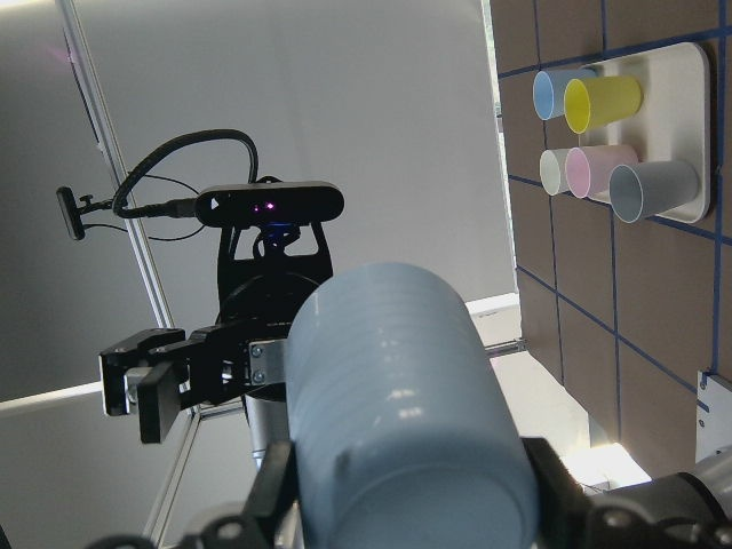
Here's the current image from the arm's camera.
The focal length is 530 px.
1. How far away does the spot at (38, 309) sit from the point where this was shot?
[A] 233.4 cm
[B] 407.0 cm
[A]
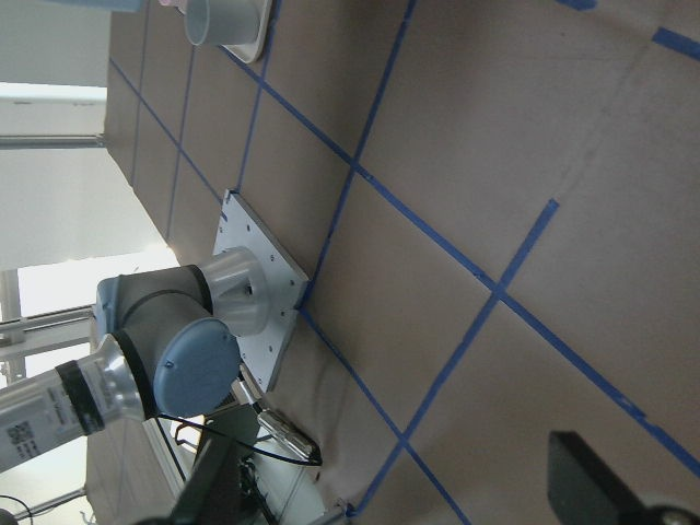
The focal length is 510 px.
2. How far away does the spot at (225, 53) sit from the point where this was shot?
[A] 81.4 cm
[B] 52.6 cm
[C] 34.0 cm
[A]
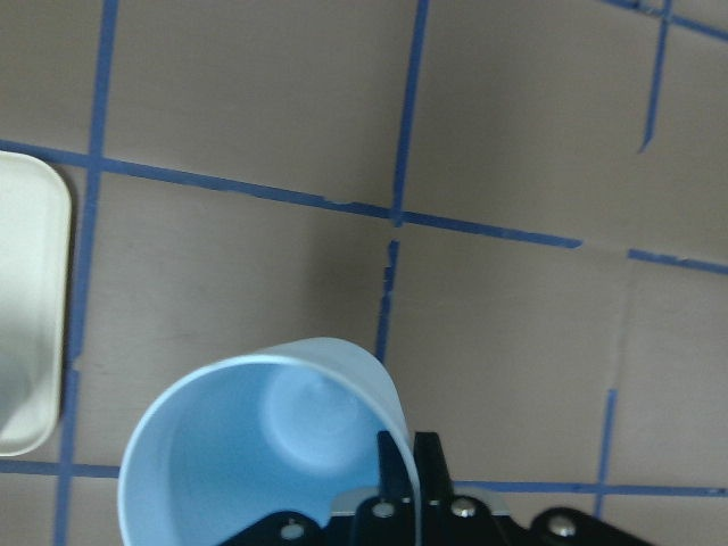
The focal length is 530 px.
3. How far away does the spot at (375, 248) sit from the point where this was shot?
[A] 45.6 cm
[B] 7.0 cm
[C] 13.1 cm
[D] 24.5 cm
[A]
